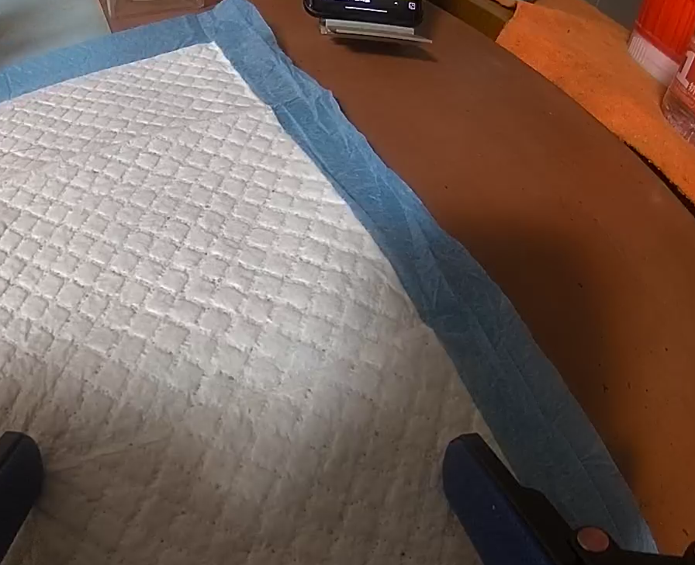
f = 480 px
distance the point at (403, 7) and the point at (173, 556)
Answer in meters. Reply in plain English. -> They're about 0.296 metres apart.
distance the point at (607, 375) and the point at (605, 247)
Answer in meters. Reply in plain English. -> They're about 0.065 metres apart.
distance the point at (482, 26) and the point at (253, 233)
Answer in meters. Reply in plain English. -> They're about 0.323 metres apart.
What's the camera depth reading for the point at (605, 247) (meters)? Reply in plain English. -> Estimated at 0.188 metres.
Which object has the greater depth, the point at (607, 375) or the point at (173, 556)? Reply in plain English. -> the point at (607, 375)
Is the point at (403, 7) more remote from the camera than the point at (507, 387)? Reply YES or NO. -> YES.
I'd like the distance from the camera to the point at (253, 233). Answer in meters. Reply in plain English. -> About 0.153 metres from the camera.
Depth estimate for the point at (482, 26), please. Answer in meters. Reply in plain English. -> I'd estimate 0.356 metres.
